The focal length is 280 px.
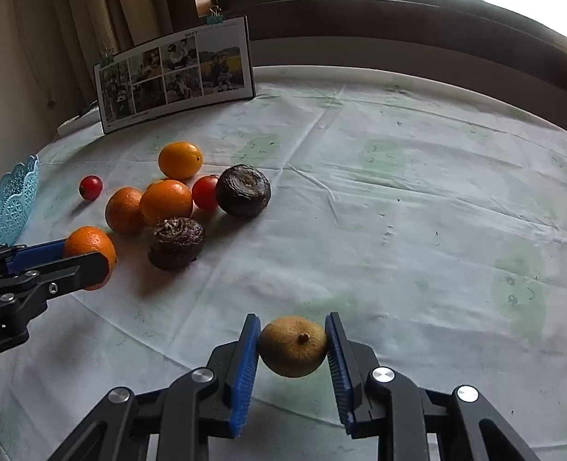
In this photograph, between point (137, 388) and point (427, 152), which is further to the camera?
point (427, 152)

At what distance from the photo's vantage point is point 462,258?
0.154 metres

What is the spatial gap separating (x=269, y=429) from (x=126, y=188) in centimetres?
20.0

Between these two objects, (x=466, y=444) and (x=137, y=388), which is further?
(x=137, y=388)

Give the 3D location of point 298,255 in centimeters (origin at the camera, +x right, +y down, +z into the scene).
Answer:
(0.9, 1.5, 17.3)

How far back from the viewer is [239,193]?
0.189 m

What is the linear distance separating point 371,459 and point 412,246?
12.7cm

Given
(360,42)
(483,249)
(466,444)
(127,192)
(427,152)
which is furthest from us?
(360,42)

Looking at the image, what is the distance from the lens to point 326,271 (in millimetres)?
161

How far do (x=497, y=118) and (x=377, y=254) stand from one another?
0.353 metres

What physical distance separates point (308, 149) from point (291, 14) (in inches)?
24.01

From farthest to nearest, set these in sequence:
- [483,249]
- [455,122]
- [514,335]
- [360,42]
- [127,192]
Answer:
1. [360,42]
2. [455,122]
3. [127,192]
4. [483,249]
5. [514,335]

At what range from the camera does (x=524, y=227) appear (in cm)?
16.3

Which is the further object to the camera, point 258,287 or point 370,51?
point 370,51

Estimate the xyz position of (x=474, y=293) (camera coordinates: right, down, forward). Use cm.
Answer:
(11.2, 3.6, 13.5)

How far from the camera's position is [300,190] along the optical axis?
0.219 m

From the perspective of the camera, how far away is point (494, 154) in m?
0.238

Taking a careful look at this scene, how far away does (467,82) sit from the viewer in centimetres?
52.9

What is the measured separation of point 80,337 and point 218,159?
0.674 ft

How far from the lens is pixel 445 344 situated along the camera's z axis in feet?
0.388

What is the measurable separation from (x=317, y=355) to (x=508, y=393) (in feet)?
0.352

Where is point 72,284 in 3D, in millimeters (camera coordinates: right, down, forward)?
(-105, 25, 109)

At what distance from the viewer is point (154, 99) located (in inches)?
15.84
